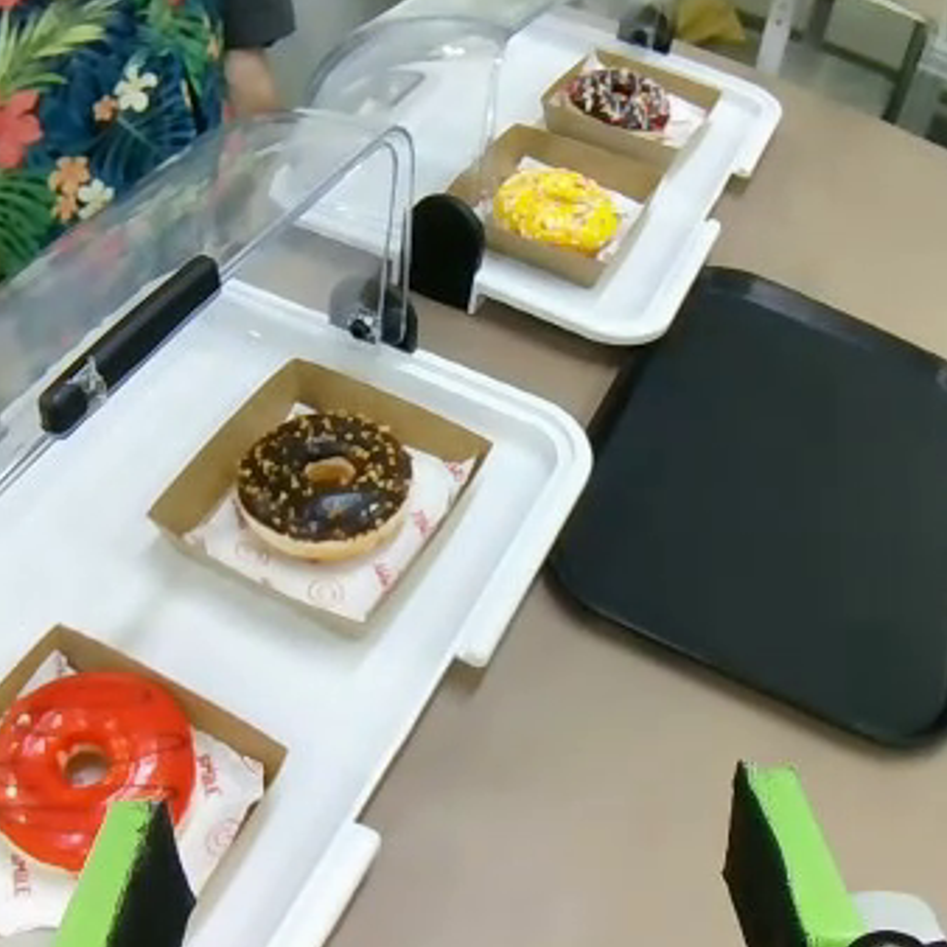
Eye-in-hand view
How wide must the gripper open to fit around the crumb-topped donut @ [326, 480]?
Approximately 9.1 centimeters.
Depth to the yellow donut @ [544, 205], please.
Close to 71.6 centimeters.
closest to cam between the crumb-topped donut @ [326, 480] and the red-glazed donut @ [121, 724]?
That's the red-glazed donut.
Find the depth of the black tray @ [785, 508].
That's 59.0 centimeters.
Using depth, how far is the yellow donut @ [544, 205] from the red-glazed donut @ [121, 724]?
Just about 48.5 centimeters.
